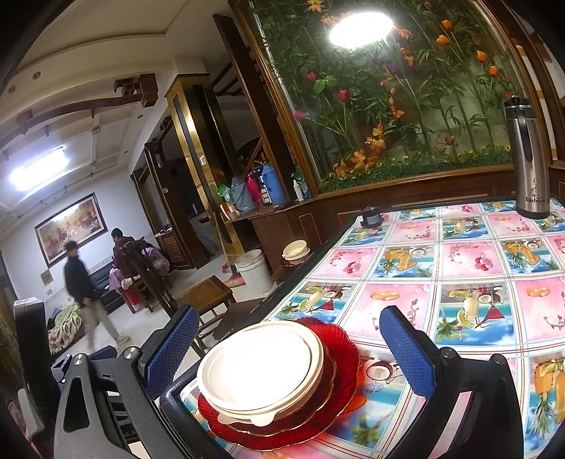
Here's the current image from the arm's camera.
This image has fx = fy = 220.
distance the point at [260, 218] and the point at [287, 208]
Use meters. Round it.
The distance is about 0.3 metres.

Is it the case that the point at [143, 219] is closer to the camera than the point at [260, 218]? (Y/N)
N

Work out how far the point at [269, 289] is from the camera's viewpoint. Use meters. Round it.
2.1 metres, roughly.

I'd like to know the distance between the point at [160, 136] and the point at [195, 299]. Use meters. Round it.
About 3.2 metres apart.

Roughly how much farther back than the point at [195, 299] is the point at [287, 208] (meters)? Round it.
It's 0.4 metres deeper.

